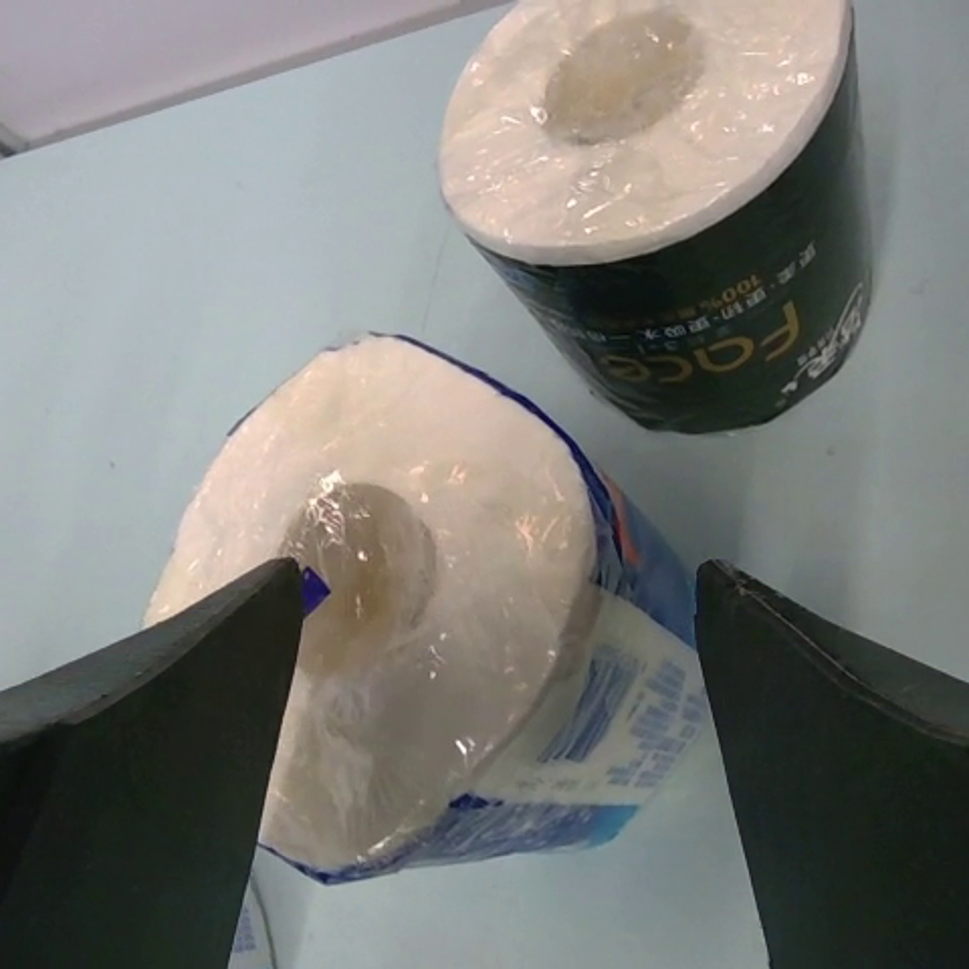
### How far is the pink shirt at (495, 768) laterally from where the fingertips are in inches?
not in this picture

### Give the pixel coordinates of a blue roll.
(435, 647)

